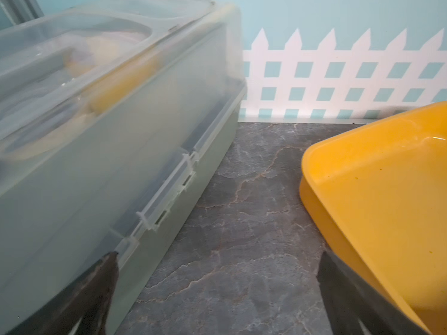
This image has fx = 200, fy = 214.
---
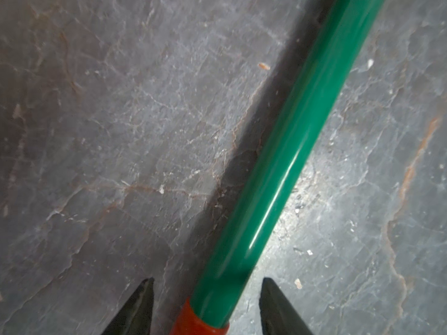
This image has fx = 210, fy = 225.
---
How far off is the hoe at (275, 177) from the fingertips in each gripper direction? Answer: To land the fingertips on the hoe at (275, 177), translate the gripper 3.3 centimetres to the right, 4.4 centimetres up and 2.5 centimetres forward.
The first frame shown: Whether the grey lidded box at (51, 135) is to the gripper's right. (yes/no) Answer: No.
